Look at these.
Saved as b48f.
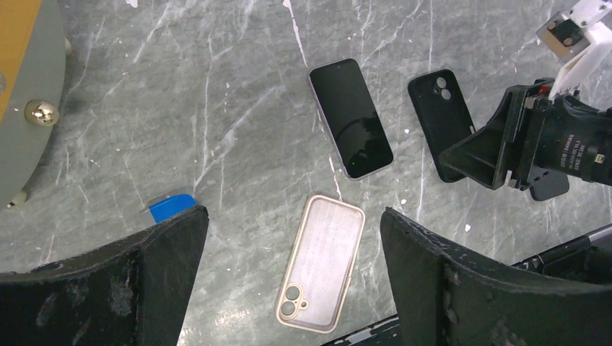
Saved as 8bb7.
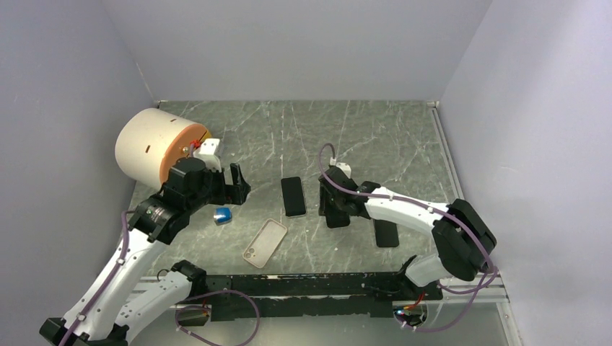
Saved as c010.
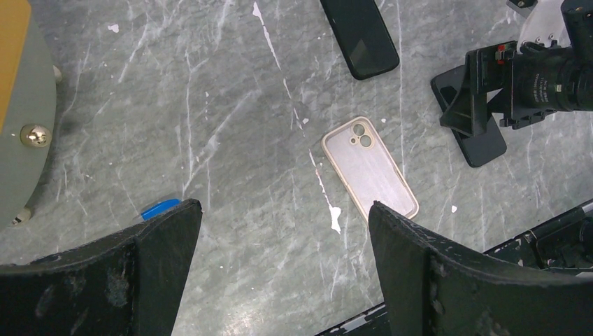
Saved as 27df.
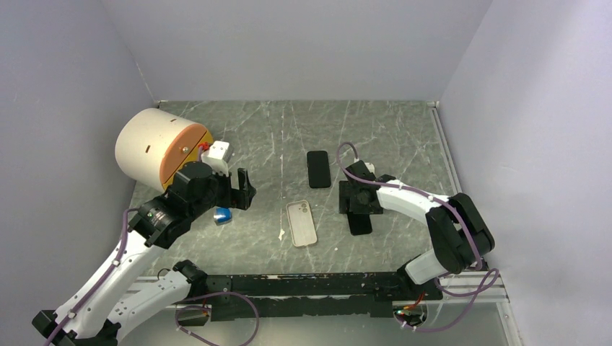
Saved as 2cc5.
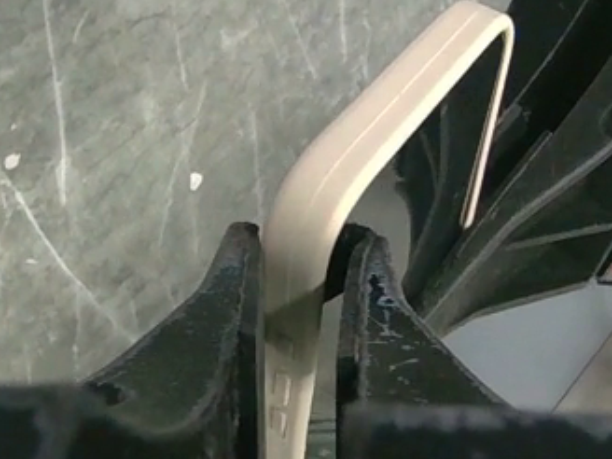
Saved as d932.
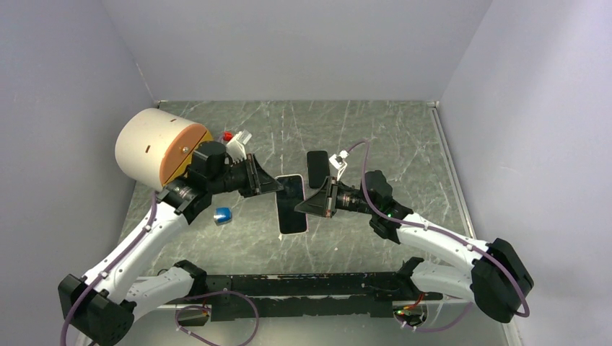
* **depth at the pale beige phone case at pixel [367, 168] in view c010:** 0.406m
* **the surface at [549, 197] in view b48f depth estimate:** 0.469m
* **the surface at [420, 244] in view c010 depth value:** 0.089m
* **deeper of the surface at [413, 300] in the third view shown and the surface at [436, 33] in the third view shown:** the surface at [436, 33] in the third view shown
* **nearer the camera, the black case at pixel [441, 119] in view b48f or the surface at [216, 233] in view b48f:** the surface at [216, 233] in view b48f
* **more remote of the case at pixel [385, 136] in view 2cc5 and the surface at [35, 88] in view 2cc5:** the surface at [35, 88] in view 2cc5
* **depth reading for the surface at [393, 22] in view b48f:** 0.431m
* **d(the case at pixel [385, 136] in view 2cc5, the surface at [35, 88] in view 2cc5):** 0.281m
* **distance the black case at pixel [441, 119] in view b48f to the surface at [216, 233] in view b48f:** 0.334m
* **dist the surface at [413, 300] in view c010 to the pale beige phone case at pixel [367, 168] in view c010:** 0.323m
